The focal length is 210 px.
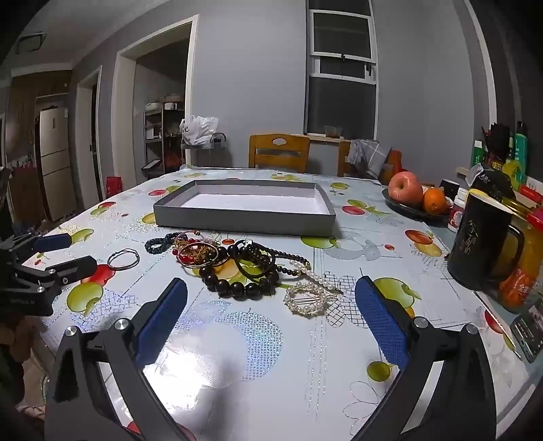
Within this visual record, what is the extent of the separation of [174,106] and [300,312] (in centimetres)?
286.2

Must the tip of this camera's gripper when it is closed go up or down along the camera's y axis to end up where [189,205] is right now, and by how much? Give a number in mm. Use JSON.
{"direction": "up", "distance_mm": 73}

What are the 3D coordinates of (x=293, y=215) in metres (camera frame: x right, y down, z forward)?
(0.034, -0.011, 0.294)

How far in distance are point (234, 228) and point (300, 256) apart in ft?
0.347

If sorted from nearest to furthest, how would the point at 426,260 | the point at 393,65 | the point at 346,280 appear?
the point at 346,280 < the point at 426,260 < the point at 393,65

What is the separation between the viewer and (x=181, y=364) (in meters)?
0.116

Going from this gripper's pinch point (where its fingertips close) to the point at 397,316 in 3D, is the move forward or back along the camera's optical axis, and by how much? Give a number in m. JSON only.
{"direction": "back", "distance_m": 0.060}

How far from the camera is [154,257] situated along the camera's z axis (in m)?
0.240

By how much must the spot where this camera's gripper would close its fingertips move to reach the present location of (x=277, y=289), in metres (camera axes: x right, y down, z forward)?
(0.007, 0.031, 0.074)

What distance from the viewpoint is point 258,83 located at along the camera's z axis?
1.267 meters

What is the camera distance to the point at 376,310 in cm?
8.3

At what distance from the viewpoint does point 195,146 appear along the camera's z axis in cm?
130.7

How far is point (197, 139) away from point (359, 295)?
1.433 metres

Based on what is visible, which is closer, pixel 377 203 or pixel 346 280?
pixel 346 280

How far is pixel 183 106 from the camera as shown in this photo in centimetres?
231.3

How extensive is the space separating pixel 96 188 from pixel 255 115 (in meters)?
2.974

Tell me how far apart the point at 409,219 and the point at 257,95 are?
4.419 feet

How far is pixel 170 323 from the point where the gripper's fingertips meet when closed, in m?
0.067

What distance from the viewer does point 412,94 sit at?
3.358 ft

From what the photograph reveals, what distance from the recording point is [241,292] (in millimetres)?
187

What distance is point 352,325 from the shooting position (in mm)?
156

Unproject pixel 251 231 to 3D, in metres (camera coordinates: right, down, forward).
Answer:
(-0.025, 0.013, 0.309)

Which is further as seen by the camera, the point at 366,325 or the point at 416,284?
the point at 416,284

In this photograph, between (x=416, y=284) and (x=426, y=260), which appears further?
(x=426, y=260)

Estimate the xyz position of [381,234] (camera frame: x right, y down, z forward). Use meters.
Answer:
(0.194, 0.020, 0.324)

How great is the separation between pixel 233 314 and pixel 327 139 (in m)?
1.384

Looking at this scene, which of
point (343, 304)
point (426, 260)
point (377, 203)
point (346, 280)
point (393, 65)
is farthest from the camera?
point (393, 65)
